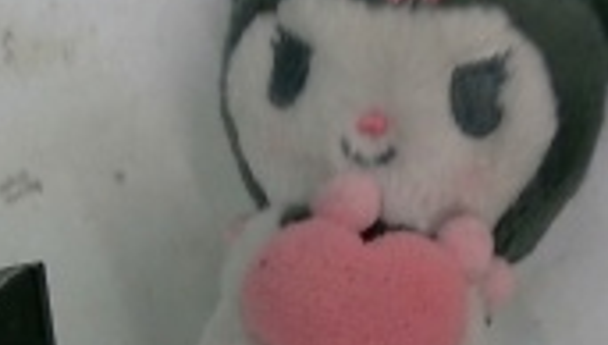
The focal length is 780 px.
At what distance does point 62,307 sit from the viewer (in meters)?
0.15

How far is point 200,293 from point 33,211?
3.9 centimetres

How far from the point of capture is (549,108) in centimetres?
11.2

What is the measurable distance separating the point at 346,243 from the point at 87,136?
0.08m

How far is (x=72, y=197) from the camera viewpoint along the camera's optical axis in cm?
16.2

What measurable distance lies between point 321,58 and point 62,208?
0.238 ft

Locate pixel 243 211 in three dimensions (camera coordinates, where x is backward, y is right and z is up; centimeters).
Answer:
(-16.0, -1.2, -0.8)

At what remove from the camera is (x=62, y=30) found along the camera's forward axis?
17.6 cm

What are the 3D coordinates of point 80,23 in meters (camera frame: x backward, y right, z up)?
(-0.176, -0.049, 0.032)

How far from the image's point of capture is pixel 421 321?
0.10 metres

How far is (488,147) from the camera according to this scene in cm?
11.0

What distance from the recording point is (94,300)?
0.15 meters

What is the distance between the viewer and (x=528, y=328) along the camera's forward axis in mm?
148

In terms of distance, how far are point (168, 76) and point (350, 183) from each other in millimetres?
73

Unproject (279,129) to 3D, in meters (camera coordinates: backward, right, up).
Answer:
(-0.118, -0.004, 0.006)

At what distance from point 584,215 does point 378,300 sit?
0.252ft

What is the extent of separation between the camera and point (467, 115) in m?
0.11
